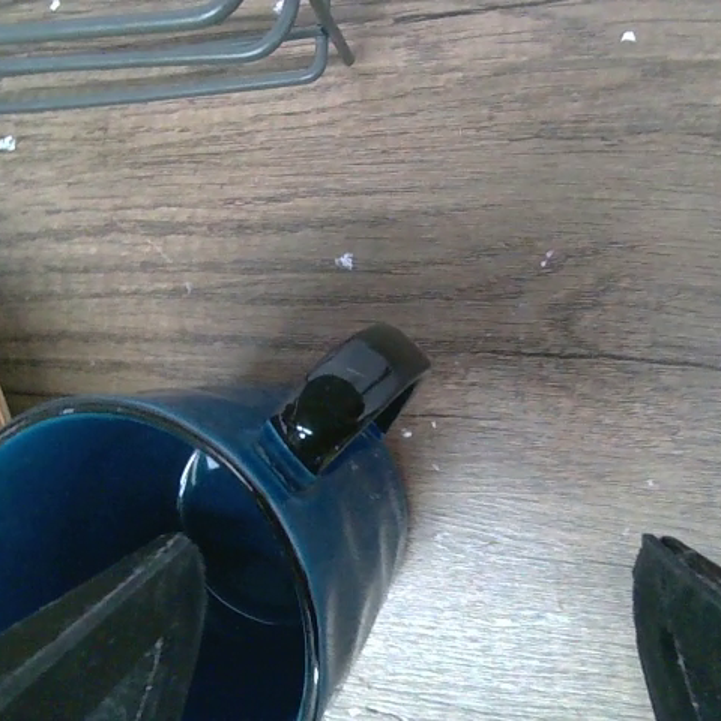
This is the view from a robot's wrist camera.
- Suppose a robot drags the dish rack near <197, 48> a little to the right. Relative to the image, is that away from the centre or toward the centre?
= toward the centre
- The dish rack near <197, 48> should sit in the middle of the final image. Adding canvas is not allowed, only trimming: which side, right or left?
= right
